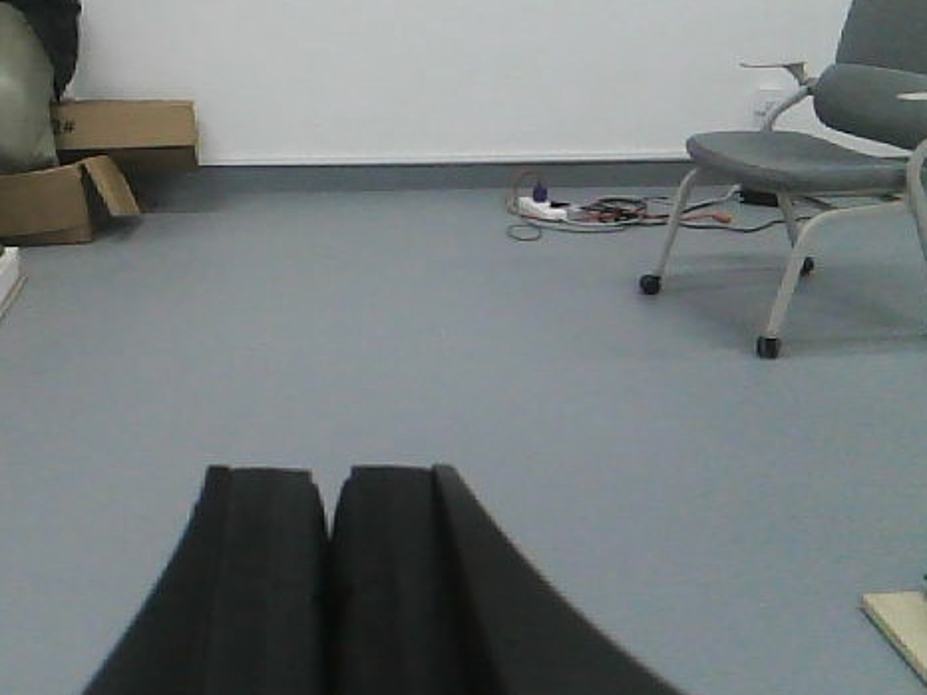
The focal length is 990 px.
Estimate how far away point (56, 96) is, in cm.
327.1
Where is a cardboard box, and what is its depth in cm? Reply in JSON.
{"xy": [142, 134], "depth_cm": 322.5}
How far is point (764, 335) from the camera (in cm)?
231.1
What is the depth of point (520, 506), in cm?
174.6
